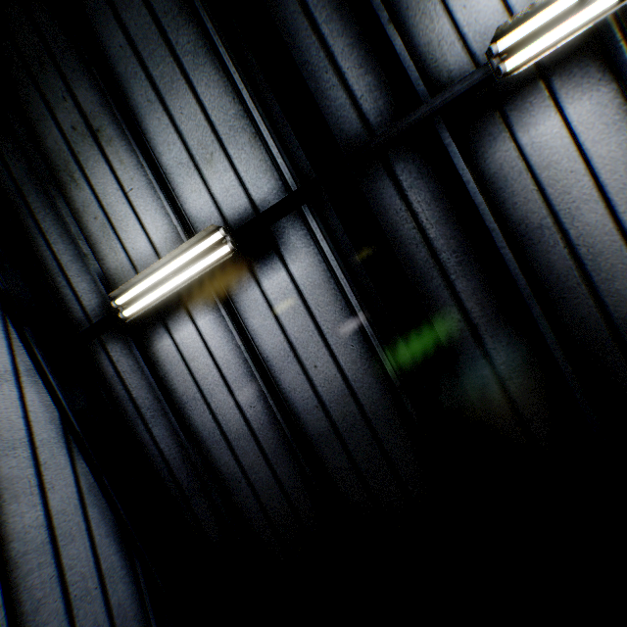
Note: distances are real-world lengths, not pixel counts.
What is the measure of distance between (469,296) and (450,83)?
80.2 inches

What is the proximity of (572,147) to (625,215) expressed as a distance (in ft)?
2.51

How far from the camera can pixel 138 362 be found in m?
4.30

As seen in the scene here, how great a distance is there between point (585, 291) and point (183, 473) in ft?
17.1

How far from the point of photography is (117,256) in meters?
4.14

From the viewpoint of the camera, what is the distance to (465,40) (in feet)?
9.51

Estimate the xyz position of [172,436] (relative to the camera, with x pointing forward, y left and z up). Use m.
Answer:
(4.34, 1.94, -1.70)

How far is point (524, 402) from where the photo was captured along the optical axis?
3.21 m

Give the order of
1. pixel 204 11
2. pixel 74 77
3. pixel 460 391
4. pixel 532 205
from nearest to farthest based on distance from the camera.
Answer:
pixel 460 391 < pixel 532 205 < pixel 204 11 < pixel 74 77

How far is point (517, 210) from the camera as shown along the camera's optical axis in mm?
2986

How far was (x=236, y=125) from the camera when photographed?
11.6ft

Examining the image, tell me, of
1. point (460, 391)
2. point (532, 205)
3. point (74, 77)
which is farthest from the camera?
point (74, 77)

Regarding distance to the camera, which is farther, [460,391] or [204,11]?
[204,11]

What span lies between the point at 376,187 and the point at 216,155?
190cm

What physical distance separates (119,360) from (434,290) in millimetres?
4221

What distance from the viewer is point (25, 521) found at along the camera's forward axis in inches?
128

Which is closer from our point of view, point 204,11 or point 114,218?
point 204,11

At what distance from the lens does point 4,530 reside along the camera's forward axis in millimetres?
3088

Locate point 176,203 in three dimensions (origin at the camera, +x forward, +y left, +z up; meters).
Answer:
(3.83, 1.67, 1.35)

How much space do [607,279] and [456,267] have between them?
1.31m

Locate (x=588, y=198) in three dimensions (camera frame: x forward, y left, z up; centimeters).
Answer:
(284, -249, 104)

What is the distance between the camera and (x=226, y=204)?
3678 mm
